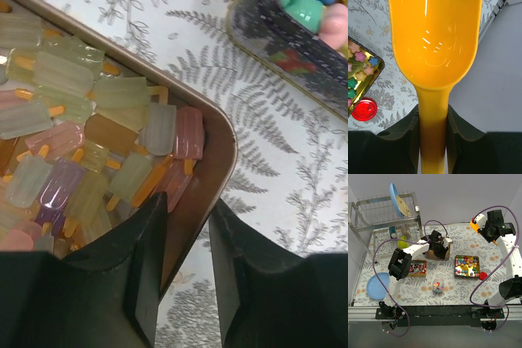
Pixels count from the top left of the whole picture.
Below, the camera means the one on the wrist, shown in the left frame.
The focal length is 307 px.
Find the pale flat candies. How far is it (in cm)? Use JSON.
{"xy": [64, 122], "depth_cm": 14.2}
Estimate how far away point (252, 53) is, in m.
0.171
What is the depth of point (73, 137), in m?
0.144
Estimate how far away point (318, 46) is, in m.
0.126
